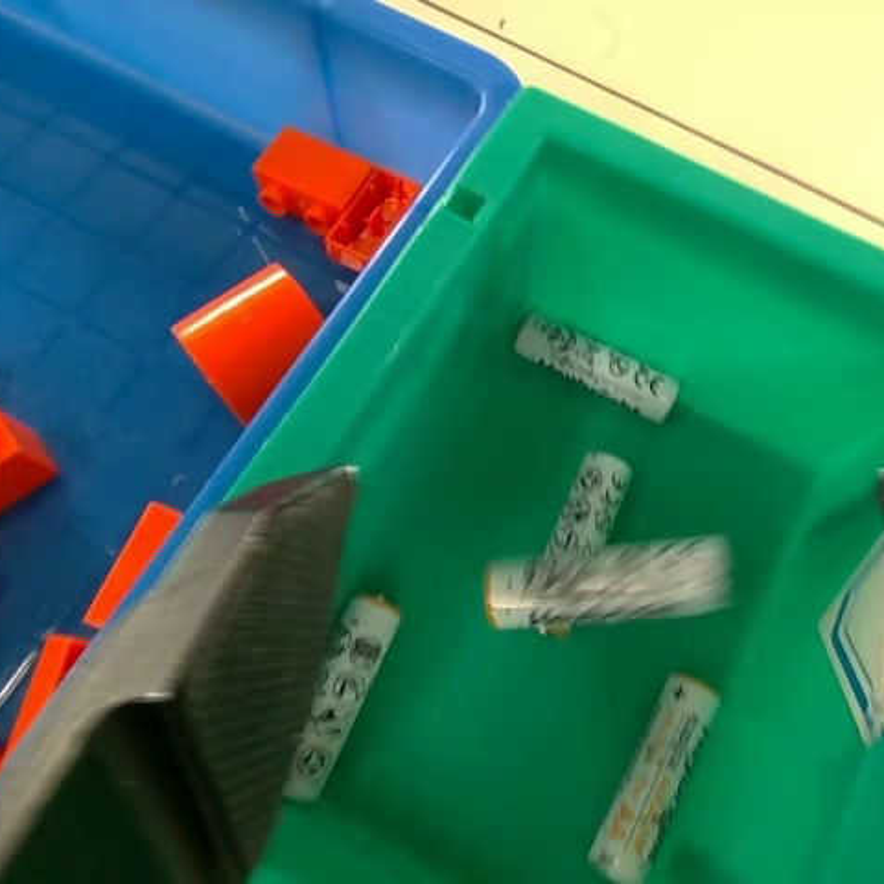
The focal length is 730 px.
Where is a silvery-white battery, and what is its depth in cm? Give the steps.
Pixel: (630, 837)
Edge pixels: (629, 768), (678, 790)
Span in pixels = √((678 − 629)² + (790 − 768)²) = 54 px
Actual span ≈ 1.2 cm
Depth = focal length × actual span ÷ span in pixels = 730 × 1.2 ÷ 54 = 16.2 cm
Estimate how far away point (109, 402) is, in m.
0.207
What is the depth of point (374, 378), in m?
0.135
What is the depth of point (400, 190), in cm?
21.8
